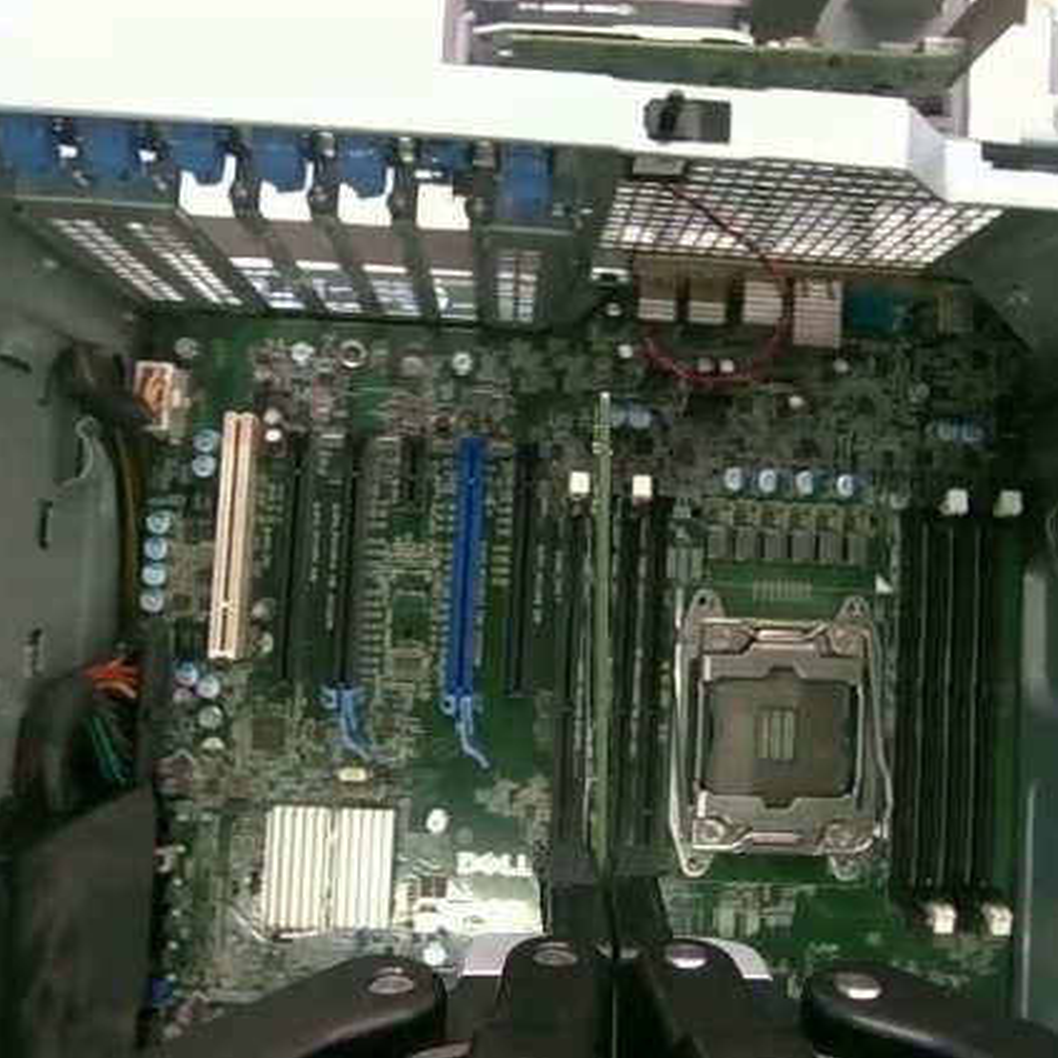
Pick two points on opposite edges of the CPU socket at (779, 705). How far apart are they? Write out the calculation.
Actual size ≈ 8.3 cm
Opposite edges: (779, 621), (779, 854)
Size in the image = 854 − 621 = 233 px
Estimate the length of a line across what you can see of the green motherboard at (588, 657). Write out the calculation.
Actual size ≈ 30.3 cm
Opposite edges: (175, 670), (1013, 645)
Size in the image = √((1013 − 175)² + (670 − 645)²) = 838 px
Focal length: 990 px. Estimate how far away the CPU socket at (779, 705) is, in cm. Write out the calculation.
Distance from the camera = focal length × actual size / size in the image = 990 × 8.3 / 233 = 35.3 cm
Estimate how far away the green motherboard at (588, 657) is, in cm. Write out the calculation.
Distance from the camera = focal length × actual size / size in the image = 990 × 30.3 / 838 = 35.8 cm
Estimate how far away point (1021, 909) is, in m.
0.354
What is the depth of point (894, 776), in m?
0.357
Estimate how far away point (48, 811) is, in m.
0.274
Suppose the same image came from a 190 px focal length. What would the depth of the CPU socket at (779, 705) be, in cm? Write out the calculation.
Distance from the camera = focal length × actual size / size in the image = 190 × 8.3 / 233 = 6.8 cm
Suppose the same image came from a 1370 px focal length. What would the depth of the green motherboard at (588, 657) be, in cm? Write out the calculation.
Distance from the camera = focal length × actual size / size in the image = 1370 × 30.3 / 838 = 49.5 cm
